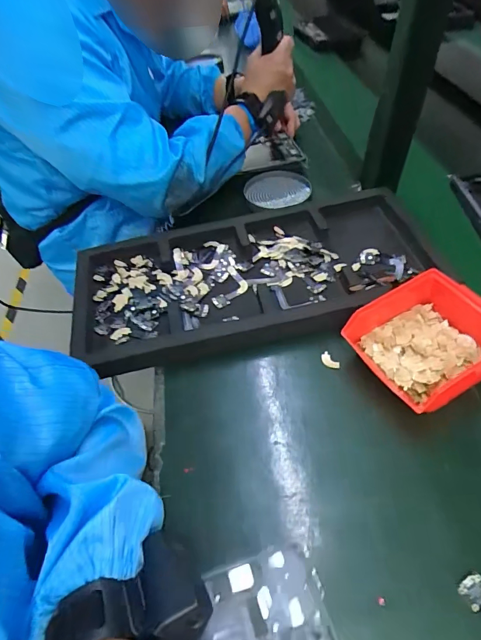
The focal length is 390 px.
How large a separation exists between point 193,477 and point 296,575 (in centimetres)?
13.1

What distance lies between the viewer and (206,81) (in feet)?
2.828

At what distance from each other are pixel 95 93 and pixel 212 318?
0.348 meters

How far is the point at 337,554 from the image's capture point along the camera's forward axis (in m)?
0.340

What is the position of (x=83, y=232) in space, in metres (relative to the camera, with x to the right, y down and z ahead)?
(-0.288, -0.160, 0.722)

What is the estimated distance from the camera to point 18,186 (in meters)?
0.651

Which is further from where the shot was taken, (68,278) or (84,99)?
(68,278)

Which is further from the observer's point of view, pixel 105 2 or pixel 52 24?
pixel 105 2

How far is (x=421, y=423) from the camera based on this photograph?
1.339ft

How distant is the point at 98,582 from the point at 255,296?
0.354 meters

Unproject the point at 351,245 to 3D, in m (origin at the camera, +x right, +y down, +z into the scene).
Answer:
(0.171, -0.115, 0.608)

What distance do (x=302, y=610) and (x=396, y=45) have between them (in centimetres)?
57.7

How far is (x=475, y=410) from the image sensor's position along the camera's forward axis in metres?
0.406

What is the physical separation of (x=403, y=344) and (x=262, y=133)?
0.473 meters

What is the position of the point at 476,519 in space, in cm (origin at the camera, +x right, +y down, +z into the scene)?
(20.7, 17.5, 34.5)

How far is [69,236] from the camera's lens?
72.4cm

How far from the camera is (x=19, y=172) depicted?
62.4 cm

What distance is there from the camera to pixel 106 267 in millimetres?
581

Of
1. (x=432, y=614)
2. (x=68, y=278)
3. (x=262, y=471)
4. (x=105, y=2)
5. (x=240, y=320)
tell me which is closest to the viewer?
(x=432, y=614)

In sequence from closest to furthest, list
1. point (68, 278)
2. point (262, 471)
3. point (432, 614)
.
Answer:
1. point (432, 614)
2. point (262, 471)
3. point (68, 278)

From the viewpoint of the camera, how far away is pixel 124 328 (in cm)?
50.1

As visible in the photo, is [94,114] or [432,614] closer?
[432,614]

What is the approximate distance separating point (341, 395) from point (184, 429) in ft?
0.580
